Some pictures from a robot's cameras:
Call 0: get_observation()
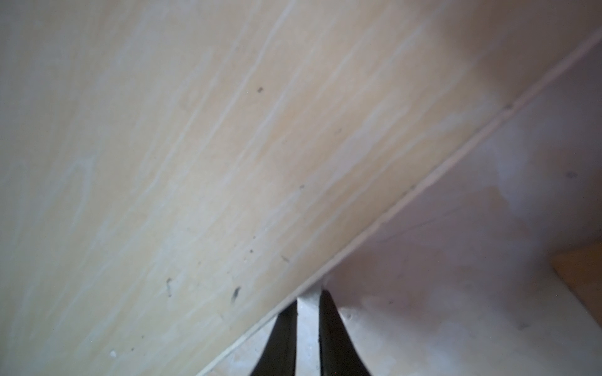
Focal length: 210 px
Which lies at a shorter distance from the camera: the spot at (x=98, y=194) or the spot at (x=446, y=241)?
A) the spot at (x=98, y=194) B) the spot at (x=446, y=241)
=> B)
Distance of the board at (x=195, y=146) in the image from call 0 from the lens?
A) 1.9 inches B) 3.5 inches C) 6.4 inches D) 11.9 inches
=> B)
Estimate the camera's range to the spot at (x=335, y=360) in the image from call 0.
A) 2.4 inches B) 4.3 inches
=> A)
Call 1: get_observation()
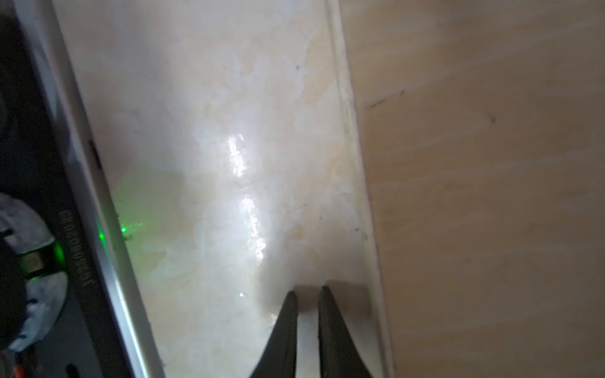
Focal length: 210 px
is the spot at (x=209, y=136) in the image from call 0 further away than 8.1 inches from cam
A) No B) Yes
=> A)
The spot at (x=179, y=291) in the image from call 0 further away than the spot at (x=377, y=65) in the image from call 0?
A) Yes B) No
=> A)
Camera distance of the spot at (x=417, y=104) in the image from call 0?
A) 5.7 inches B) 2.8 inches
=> B)
